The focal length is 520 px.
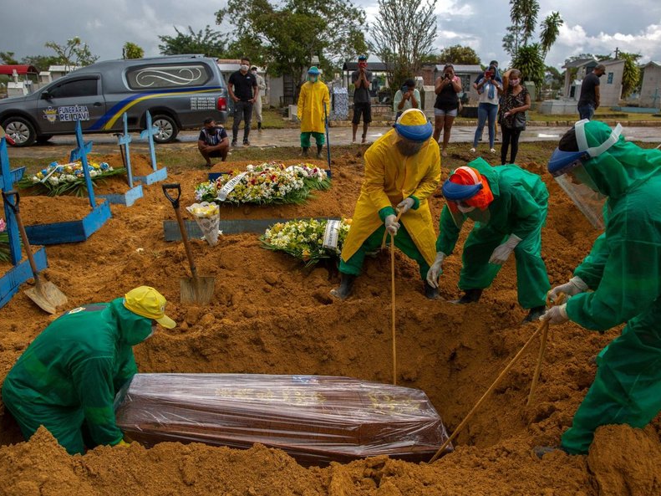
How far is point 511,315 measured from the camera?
12.9 ft

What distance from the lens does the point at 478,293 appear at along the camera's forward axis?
4367 mm

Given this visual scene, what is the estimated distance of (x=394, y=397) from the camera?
3.21m

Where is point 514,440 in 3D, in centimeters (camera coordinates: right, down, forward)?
(97, 101, 271)

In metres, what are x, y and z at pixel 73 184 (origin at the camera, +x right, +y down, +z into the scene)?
(-3.46, -0.85, 7.13)

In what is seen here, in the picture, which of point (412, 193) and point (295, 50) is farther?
point (295, 50)

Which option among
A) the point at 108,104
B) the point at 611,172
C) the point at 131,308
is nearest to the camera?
the point at 611,172

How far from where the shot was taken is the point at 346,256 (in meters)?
4.52

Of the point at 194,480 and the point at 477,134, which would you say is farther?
the point at 477,134

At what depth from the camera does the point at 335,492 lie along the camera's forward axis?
2335mm

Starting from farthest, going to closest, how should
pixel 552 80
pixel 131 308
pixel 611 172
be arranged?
pixel 552 80 > pixel 131 308 > pixel 611 172

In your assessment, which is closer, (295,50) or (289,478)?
(289,478)

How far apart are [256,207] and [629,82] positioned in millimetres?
34153

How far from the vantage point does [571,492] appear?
2217 millimetres

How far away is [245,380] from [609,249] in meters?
2.17

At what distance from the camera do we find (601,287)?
2.19m

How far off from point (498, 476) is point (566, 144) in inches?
61.6

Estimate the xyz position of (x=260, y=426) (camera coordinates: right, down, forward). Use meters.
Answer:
(-0.40, 1.01, 2.96)

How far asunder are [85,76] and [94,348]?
11211 mm

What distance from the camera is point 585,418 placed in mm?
2436

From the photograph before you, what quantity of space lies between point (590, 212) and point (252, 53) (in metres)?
24.1

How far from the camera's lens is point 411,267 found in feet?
16.5

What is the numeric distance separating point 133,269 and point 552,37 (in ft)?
146
